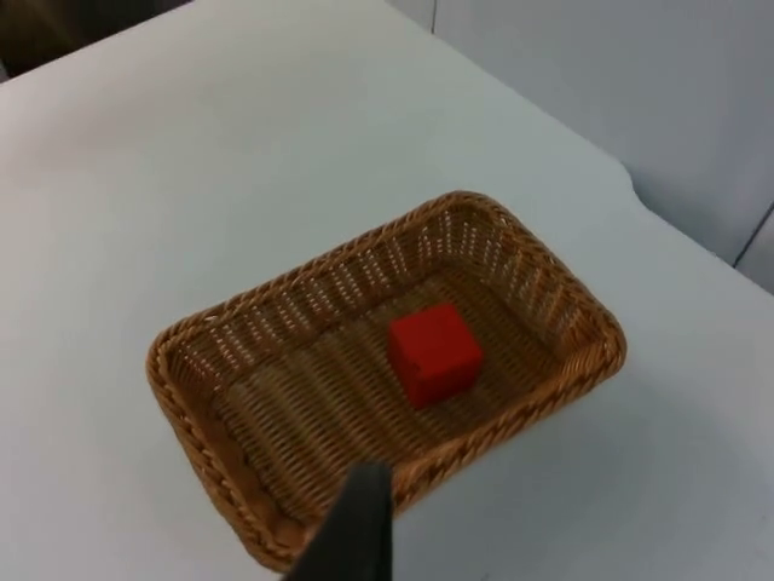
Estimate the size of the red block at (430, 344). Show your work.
Actual span ≈ 6.7 cm
Edge pixels: (415, 313), (454, 395)
Span in pixels = √((454 − 415)² + (395 − 313)²) = 91 px
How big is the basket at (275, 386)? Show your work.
Actual span ≈ 29.1 cm
Edge pixels: (193, 465), (569, 273)
Span in pixels = √((569 − 193)² + (465 − 273)²) = 422 px
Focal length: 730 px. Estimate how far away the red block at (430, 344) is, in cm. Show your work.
Distance = focal length × actual span ÷ span in pixels = 730 × 6.7 ÷ 91 = 53.7 cm
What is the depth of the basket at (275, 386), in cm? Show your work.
Distance = focal length × actual span ÷ span in pixels = 730 × 29.1 ÷ 422 = 50.3 cm
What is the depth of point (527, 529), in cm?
49.5
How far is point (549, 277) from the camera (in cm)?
54.1
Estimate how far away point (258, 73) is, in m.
0.757
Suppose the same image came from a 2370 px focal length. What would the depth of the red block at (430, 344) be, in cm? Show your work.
Distance = focal length × actual span ÷ span in pixels = 2370 × 6.7 ÷ 91 = 174.5 cm
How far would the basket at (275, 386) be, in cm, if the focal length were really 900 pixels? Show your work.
Distance = focal length × actual span ÷ span in pixels = 900 × 29.1 ÷ 422 = 62.1 cm
